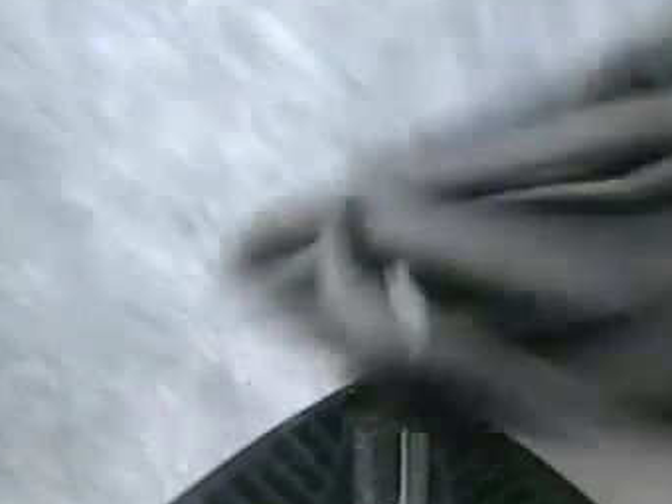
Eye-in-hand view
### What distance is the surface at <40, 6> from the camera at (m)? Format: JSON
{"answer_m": 0.138}

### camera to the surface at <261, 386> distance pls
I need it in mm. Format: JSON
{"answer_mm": 175}

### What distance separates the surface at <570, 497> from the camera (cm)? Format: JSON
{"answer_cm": 10.3}

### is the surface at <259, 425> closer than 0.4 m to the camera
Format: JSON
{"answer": true}

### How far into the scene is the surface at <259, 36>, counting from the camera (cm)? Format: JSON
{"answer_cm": 13.3}

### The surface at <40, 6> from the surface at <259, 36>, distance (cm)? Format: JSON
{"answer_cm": 3.2}

